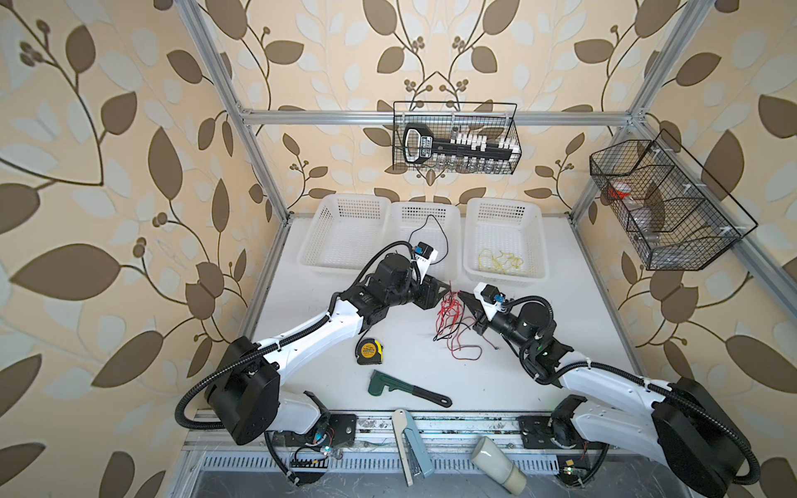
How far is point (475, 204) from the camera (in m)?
1.140
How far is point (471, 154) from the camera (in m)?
0.855
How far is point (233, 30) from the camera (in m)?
0.778
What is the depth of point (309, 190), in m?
1.171
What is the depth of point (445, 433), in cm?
76.0
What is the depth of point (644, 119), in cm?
89.5
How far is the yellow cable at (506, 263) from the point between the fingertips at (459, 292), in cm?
35.9
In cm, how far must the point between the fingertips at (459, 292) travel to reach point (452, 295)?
1.8
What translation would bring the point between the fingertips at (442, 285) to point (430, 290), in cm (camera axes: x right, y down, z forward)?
-3.9, -0.1, -10.4
